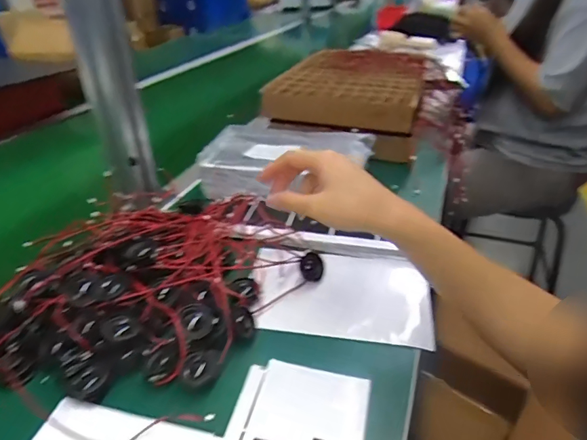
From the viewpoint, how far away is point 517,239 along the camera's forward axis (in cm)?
152.0

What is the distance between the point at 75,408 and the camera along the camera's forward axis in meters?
0.317

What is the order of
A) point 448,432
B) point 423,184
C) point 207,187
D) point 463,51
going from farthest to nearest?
point 463,51, point 448,432, point 423,184, point 207,187

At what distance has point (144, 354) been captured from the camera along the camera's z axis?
35.9cm

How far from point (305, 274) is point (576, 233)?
138.1 centimetres

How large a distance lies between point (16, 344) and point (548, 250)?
1583 millimetres

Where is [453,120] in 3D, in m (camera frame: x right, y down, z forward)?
(0.329, -0.204, 0.888)

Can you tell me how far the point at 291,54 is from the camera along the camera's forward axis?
2201 millimetres

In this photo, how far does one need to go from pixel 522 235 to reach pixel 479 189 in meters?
0.547

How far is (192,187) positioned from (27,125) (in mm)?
556

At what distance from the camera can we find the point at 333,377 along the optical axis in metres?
0.347

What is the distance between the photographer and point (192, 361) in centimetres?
34.4

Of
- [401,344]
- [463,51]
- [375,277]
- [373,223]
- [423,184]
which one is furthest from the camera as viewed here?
[463,51]

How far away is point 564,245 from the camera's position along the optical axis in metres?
1.486

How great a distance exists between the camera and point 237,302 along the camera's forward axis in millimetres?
398

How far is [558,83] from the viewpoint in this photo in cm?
92.9

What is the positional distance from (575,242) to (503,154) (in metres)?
0.645

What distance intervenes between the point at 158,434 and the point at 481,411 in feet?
2.132

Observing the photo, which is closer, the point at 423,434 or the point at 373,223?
the point at 373,223

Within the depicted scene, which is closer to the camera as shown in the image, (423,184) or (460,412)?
(423,184)

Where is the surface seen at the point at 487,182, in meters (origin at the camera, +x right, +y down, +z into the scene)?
(0.481, -0.093, 1.071)

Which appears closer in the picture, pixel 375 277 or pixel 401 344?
pixel 401 344

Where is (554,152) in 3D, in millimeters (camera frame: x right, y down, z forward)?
(616, -159, 1022)
